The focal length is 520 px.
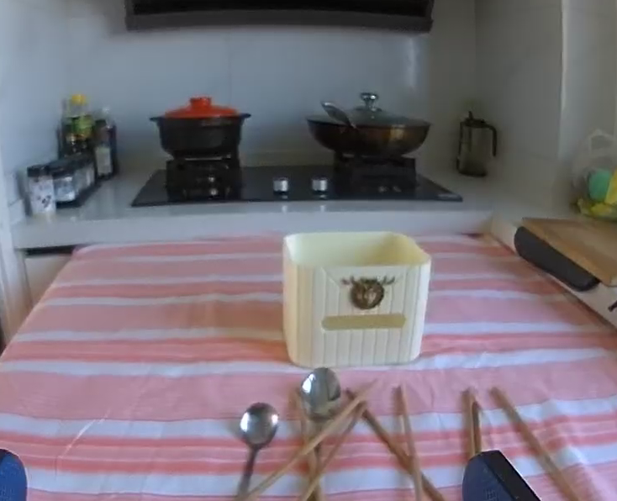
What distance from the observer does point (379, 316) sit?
22.70 inches

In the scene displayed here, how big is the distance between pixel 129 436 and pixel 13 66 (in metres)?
0.91

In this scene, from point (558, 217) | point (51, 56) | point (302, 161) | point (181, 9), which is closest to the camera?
point (558, 217)

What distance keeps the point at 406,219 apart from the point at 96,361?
704 mm

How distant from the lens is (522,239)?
958 millimetres

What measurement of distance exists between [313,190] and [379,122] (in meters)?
0.23

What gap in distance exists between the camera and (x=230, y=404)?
1.679 feet

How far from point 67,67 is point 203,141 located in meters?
0.55

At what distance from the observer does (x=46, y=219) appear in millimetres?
988

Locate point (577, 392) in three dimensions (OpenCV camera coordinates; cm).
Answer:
(32.3, 15.6, 54.1)

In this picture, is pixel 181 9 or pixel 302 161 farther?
pixel 302 161

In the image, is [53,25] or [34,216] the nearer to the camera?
[34,216]

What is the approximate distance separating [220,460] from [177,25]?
1268 millimetres

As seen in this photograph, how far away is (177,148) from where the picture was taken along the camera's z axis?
3.983ft

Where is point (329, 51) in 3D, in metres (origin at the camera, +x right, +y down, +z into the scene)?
(0.074, -0.603, 1.500)

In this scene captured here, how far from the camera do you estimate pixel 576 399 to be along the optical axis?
52.7cm

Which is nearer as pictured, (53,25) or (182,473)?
(182,473)

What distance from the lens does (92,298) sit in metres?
0.74

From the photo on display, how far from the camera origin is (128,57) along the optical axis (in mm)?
1404

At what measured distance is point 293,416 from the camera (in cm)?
50.1

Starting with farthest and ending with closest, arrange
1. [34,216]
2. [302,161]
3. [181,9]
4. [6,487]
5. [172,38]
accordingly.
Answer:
[302,161], [172,38], [181,9], [34,216], [6,487]

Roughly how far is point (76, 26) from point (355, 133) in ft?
2.94

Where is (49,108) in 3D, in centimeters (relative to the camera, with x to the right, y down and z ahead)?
(-66.7, -39.1, 121.3)
